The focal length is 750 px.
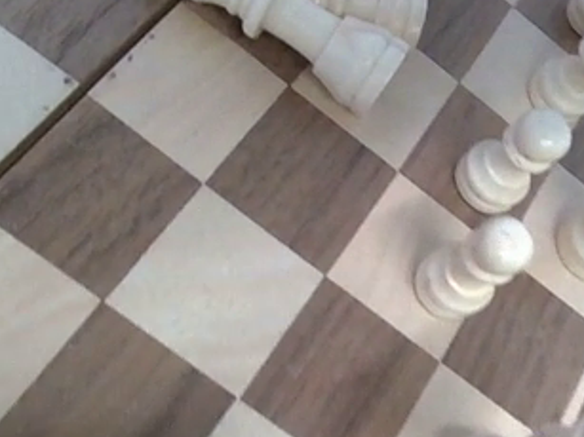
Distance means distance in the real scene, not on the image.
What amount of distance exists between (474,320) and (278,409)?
47 mm

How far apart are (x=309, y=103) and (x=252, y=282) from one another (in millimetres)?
43

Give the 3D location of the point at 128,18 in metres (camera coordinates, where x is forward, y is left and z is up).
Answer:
(0.159, 0.033, 0.040)

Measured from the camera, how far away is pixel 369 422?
0.140m

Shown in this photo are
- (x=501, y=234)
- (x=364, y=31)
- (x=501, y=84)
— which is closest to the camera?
(x=501, y=234)

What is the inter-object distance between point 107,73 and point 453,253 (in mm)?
77

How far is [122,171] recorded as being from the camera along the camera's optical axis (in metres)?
0.146

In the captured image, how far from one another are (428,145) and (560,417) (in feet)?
0.217

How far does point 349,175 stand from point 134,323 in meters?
0.055

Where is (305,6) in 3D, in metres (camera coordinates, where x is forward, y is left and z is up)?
(0.156, -0.003, 0.042)

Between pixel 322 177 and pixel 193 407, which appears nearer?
pixel 193 407

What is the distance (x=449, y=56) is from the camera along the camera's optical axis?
179mm

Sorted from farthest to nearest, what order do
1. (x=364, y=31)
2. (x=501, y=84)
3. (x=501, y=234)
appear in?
(x=501, y=84)
(x=364, y=31)
(x=501, y=234)

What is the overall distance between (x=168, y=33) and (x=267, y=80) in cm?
2.2

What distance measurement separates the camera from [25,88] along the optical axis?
0.147m

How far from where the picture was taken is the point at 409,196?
16.2 centimetres

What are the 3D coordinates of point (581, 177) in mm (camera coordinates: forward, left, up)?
(178, -70, 10)

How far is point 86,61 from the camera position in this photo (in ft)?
0.501

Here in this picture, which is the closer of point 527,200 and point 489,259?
point 489,259

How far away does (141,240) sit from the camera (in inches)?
5.58

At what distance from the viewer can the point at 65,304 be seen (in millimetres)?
133

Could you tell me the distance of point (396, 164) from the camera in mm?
164

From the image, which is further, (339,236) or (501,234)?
(339,236)
